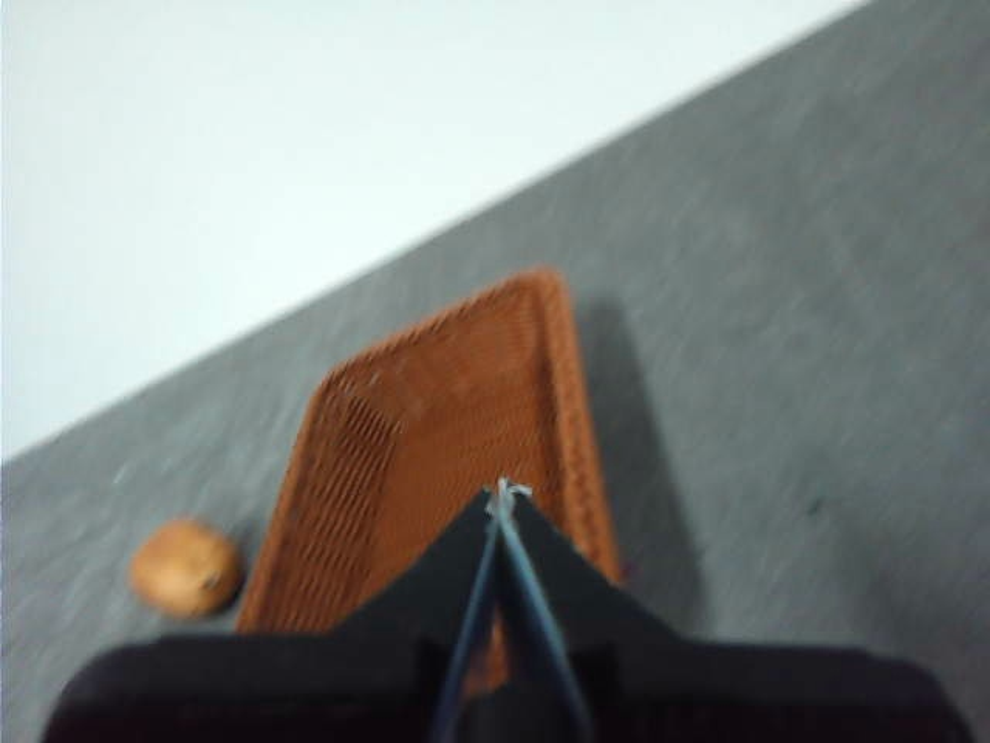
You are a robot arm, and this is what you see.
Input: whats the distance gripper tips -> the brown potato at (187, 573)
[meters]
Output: About 0.372 m straight-line.
